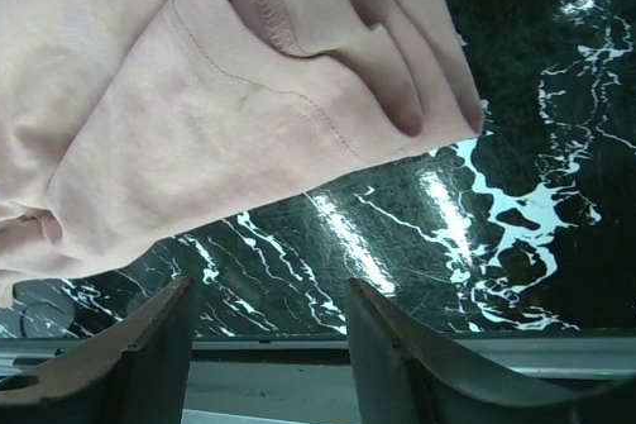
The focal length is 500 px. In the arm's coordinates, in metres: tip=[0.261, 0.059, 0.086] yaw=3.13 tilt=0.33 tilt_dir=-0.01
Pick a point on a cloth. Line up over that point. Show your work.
Cloth: at (96, 84)
Where the gripper would land: (321, 154)
Gap right in the picture ≈ -0.108 m
Gap up in the picture ≈ -0.002 m
Picture right, in the arm's axes = (cos(yaw), sin(yaw)) = (cos(3.13), sin(3.13)) = (-1.000, 0.012)
Picture up, in the arm's axes = (-sin(yaw), cos(yaw)) = (-0.012, -1.000)
Move = gap right · picture right + gap up · picture up = -0.108 · (-1.000, 0.012) + (-0.002) · (-0.012, -1.000) = (0.108, 0.001) m
Goal = tip + move = (0.261, 0.059) + (0.108, 0.001) = (0.369, 0.060) m
Distance to move = √(0.108² + 0.001²) = 0.108 m
Lined up to begin with (within 0.02 m)? 0.108 ≥ 0.02, so no
